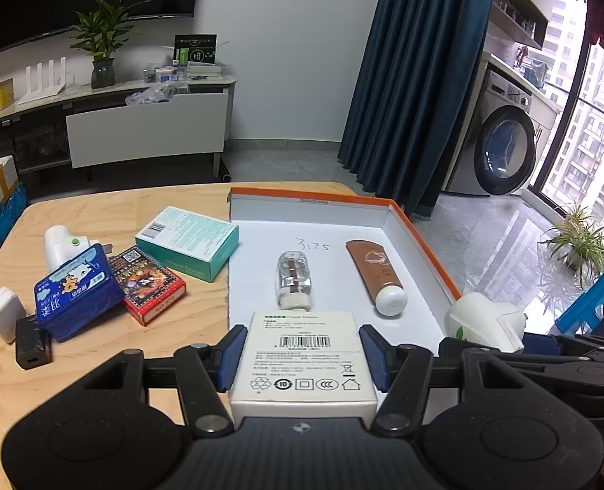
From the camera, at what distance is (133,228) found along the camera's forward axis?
0.30 m

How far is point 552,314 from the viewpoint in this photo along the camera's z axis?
3.476 feet

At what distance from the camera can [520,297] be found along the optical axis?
3.629 ft

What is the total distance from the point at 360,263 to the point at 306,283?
0.08 metres

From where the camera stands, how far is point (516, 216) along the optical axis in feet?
5.46

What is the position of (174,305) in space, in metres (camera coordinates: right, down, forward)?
(-0.105, 0.048, 0.232)

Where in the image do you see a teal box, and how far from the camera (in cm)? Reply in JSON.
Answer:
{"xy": [188, 242], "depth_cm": 25.6}

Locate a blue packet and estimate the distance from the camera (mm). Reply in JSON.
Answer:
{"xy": [76, 291], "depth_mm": 178}

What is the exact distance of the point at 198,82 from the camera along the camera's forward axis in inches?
33.58

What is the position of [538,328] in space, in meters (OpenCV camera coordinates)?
(1.000, 0.332, 0.977)

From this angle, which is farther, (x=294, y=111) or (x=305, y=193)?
(x=294, y=111)

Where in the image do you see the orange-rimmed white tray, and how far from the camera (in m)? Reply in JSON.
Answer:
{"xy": [339, 231], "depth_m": 0.349}

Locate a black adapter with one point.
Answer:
(33, 345)

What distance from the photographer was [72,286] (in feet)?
0.59

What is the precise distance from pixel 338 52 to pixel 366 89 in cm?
23.8

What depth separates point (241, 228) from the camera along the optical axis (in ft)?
1.07

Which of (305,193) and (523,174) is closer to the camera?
(305,193)

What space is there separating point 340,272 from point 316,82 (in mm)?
1241

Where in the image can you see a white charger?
(0, 314)

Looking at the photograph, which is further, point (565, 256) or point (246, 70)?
point (565, 256)

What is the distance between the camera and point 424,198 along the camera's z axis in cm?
105.4

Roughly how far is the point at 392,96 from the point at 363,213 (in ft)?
2.98

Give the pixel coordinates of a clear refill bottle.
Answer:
(291, 279)
